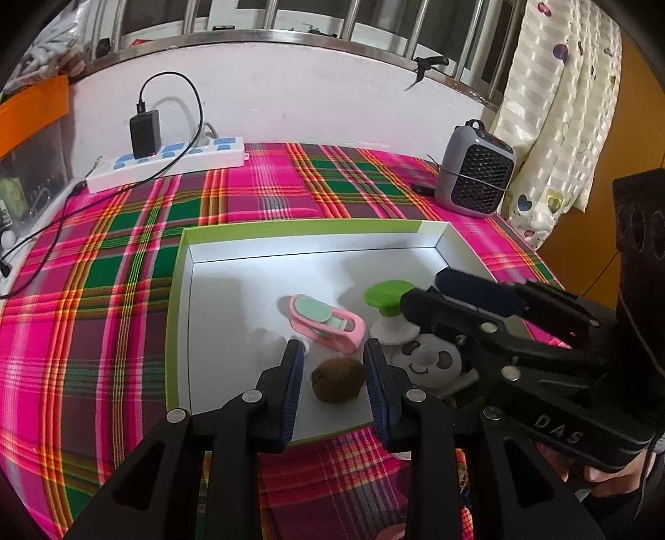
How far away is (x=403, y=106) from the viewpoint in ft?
1.393

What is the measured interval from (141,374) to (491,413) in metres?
0.179

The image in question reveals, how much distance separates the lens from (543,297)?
0.364 feet

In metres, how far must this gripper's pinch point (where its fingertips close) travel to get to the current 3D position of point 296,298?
0.041

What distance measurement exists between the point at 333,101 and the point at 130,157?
363 millimetres

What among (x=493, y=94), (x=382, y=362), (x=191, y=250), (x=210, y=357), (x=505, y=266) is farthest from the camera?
(x=493, y=94)

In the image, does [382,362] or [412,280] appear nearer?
[382,362]

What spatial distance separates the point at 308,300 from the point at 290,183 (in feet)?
0.680

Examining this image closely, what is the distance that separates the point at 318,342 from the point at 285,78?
0.429 metres

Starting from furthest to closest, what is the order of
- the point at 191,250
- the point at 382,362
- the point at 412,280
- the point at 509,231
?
1. the point at 509,231
2. the point at 412,280
3. the point at 191,250
4. the point at 382,362

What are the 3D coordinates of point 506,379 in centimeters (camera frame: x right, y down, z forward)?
(5.5, 3.1, 6.2)

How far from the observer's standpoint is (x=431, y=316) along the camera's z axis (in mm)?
117

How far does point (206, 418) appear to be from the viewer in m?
0.068

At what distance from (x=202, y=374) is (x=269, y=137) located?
0.424m

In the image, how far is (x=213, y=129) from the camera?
0.349 meters

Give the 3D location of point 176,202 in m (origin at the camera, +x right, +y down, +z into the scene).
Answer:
(-0.176, -0.090, 0.239)

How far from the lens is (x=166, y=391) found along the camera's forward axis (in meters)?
0.088

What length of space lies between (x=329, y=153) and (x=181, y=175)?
253 millimetres

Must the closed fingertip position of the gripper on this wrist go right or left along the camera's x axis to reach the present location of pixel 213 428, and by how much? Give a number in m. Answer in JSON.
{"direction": "left", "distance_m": 0.037}

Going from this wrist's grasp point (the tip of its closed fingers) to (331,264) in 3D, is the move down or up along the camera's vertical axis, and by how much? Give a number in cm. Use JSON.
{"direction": "up", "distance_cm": 4.9}

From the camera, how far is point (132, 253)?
0.179m

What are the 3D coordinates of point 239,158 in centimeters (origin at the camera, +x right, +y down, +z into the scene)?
(-12.9, -17.3, 30.9)

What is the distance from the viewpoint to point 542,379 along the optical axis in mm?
58

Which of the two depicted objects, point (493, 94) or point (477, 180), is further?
point (493, 94)

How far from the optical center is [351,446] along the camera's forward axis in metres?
0.119

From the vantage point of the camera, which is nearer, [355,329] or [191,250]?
[355,329]

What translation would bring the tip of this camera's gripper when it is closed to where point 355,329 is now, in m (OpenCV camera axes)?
(0.014, -0.007, 0.020)
